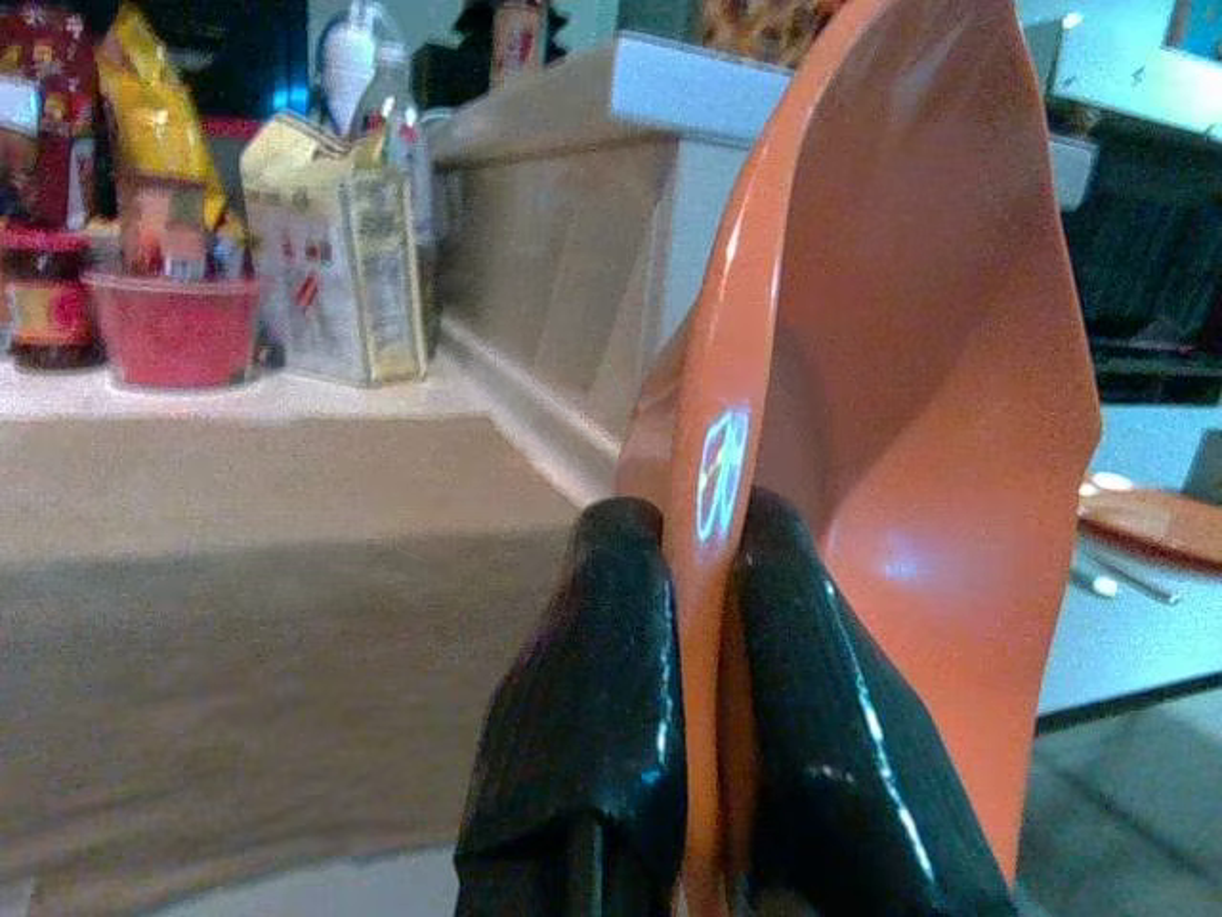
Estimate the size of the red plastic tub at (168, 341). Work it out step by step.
Real span ≈ 8.3 cm
Endpoints: (166, 386), (172, 281)
Apparent span = √((172 − 166)² + (386 − 281)²) = 105 px
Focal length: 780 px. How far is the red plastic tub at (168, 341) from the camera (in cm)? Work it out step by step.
Depth = focal length × real span / apparent span = 780 × 8.3 / 105 = 61.7 cm
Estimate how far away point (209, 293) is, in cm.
60.1
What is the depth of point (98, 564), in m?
0.346
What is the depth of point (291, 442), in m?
0.509
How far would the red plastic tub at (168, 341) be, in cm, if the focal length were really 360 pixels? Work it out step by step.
Depth = focal length × real span / apparent span = 360 × 8.3 / 105 = 28.5 cm
